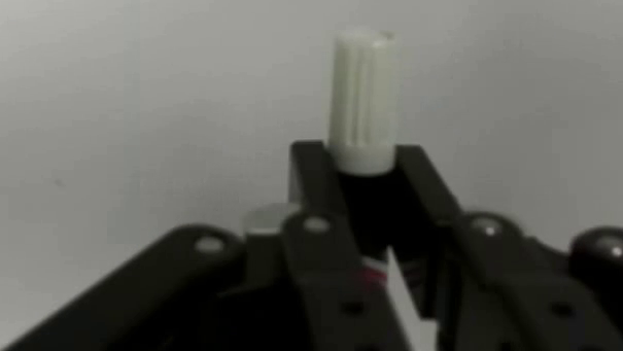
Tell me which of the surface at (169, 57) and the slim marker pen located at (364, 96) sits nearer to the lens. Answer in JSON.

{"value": "slim marker pen located at (364, 96)"}

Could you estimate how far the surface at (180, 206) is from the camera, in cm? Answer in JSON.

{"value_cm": 24.6}

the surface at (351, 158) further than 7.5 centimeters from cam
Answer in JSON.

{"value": true}

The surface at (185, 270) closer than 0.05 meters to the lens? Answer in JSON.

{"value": false}

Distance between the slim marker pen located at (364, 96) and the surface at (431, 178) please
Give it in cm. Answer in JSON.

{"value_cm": 2.4}

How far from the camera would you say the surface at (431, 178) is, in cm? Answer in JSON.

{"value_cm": 15.3}

